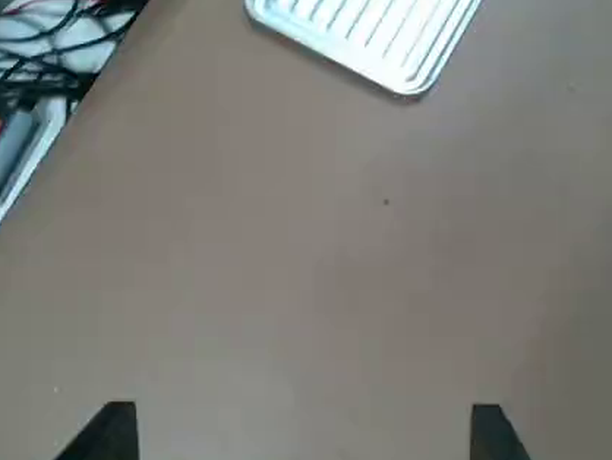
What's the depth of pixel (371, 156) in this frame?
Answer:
Somewhere near 52.2 centimetres.
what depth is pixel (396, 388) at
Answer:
Maybe 49.3 centimetres.
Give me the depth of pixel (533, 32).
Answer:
Pixel (533, 32) sits about 52.6 centimetres away.
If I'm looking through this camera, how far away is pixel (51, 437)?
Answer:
Roughly 50.8 centimetres.
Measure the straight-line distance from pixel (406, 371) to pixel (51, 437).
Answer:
31.6 centimetres or so.
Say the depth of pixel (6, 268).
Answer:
Looks like 53.1 centimetres.
